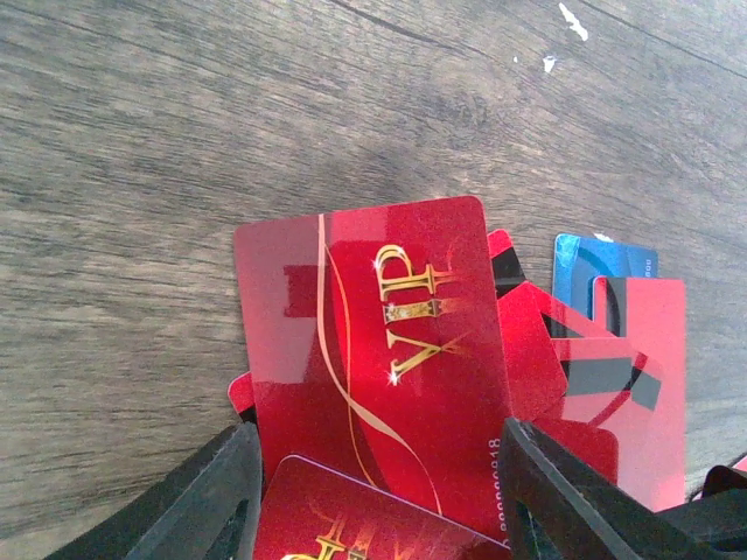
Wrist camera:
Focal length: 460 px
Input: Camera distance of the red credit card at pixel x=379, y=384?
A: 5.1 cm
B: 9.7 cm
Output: B: 9.7 cm
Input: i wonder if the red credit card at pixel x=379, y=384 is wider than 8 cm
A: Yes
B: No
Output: B: No
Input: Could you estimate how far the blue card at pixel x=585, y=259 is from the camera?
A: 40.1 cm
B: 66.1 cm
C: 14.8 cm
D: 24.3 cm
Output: C: 14.8 cm
